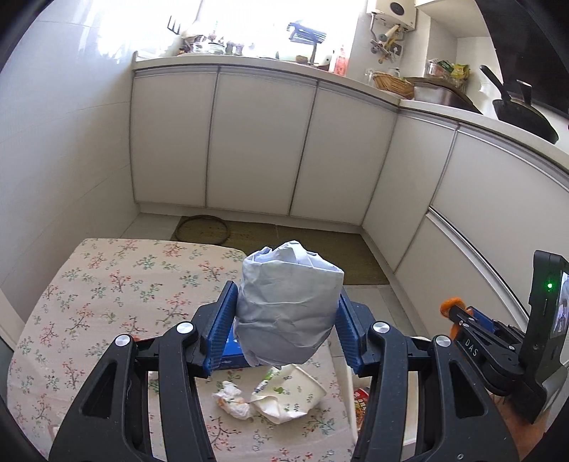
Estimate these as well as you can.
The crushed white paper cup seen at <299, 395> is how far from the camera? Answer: 9.0 inches
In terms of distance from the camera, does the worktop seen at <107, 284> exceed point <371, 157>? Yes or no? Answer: no
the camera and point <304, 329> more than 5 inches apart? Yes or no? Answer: no
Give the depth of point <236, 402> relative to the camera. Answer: 8.4 inches
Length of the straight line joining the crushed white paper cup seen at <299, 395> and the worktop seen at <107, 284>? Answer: 15.4 inches
